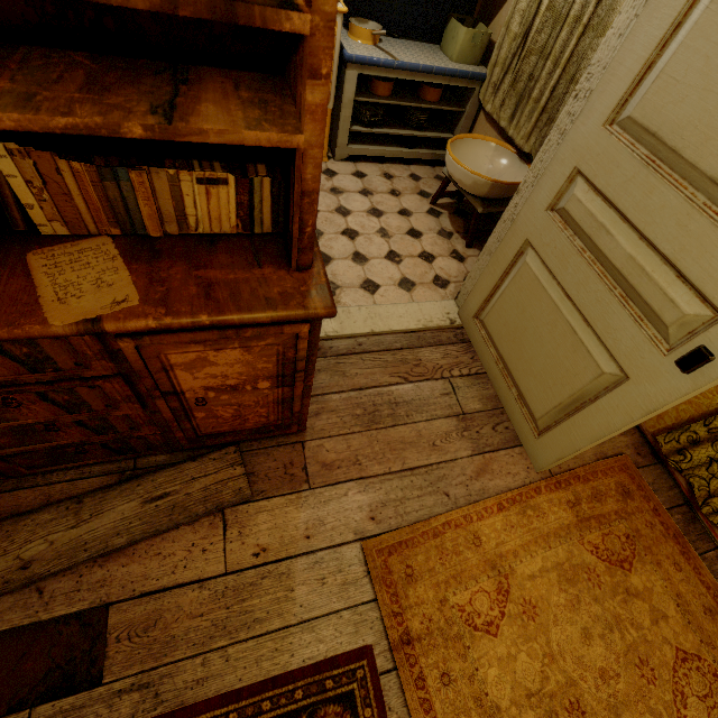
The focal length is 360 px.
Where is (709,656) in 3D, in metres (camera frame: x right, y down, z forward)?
(1.54, 1.31, 1.58)

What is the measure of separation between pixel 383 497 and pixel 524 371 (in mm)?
991

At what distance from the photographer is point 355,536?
1.60 metres

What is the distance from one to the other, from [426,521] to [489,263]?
57.1 inches

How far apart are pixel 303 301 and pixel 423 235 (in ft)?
7.25

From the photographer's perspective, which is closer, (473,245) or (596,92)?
(596,92)

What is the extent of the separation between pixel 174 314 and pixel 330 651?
4.43 ft

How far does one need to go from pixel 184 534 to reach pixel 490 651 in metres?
1.33

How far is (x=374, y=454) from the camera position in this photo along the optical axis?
183 cm

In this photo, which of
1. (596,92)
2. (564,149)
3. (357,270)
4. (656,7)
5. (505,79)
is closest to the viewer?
(656,7)

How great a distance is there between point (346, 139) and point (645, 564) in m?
3.64

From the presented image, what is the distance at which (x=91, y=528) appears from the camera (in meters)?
1.40

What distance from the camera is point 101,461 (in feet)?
5.14

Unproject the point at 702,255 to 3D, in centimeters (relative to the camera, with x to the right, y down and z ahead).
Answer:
(108, -32, 112)

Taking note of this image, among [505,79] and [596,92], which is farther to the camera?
[505,79]

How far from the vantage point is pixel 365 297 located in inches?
96.0

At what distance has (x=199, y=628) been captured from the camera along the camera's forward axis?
4.37ft

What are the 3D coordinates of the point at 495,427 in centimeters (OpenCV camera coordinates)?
(78, 39, 205)

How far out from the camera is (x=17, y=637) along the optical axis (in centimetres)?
125

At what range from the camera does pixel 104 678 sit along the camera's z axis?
122cm

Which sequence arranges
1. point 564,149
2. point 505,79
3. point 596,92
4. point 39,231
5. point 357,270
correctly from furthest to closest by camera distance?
point 505,79
point 357,270
point 564,149
point 596,92
point 39,231

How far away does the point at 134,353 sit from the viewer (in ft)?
3.34

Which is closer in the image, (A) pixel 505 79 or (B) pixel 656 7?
(B) pixel 656 7
